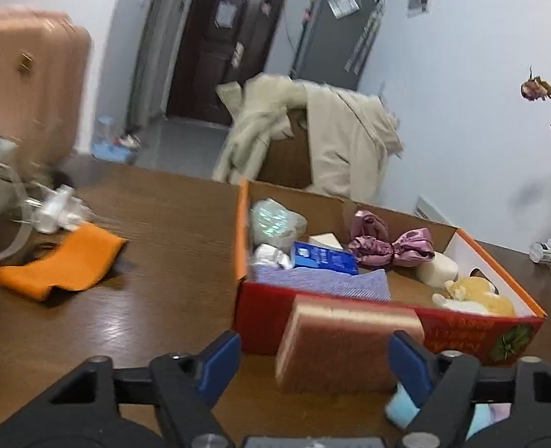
* **camera distance difference the surface at (363, 71) vs the surface at (408, 229):** 225.1 cm
* **the surface at (488, 196) camera distance:** 107.4 cm
* **camera depth of the surface at (348, 173):** 109.9 cm
